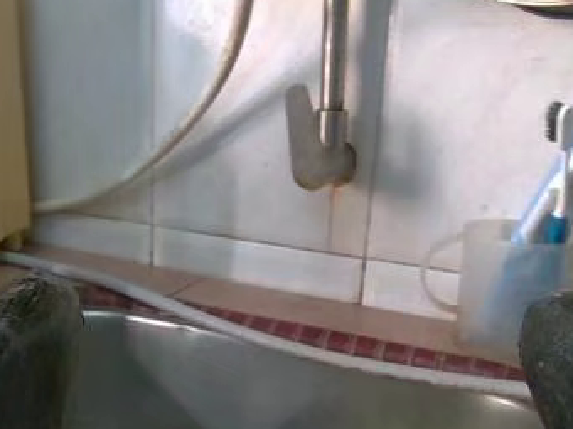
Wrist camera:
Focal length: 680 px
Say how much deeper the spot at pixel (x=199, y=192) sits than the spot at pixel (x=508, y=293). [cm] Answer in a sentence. The depth offset of the spot at pixel (x=199, y=192) relative to the spot at pixel (x=508, y=293) is 14.3 cm.
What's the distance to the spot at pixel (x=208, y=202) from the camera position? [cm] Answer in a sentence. The estimated depth of the spot at pixel (x=208, y=202) from the camera is 56.9 cm.
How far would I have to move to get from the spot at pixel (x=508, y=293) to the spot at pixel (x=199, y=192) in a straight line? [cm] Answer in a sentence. distance from the spot at pixel (x=508, y=293) to the spot at pixel (x=199, y=192) is roughly 26.3 cm
